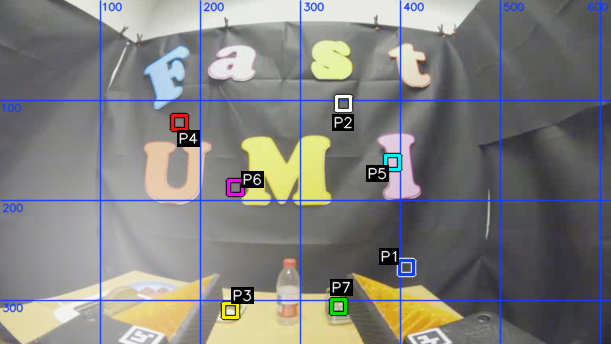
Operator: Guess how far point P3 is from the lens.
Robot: It's 59.2cm away.
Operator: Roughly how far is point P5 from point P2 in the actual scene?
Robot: They're about 34.5cm apart.
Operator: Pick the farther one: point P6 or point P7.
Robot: The farther one is point P6.
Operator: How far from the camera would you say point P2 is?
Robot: That's 102.2cm.
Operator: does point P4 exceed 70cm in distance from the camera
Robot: Yes
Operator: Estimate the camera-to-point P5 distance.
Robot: It's about 97.2cm away.
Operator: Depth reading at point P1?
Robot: Depth: 92.4cm.
